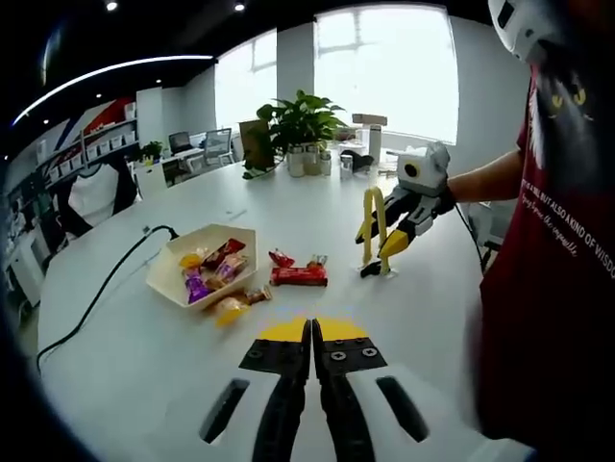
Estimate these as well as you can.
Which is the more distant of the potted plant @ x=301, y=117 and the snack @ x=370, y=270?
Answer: The potted plant
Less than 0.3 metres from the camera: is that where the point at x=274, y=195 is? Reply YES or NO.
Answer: NO
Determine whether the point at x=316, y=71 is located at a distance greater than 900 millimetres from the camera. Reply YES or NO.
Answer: YES
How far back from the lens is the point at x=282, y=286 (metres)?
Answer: 0.287 metres
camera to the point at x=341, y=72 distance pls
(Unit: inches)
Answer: 75.5 inches
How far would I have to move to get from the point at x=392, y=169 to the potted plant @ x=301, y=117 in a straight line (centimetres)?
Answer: 49.5 centimetres
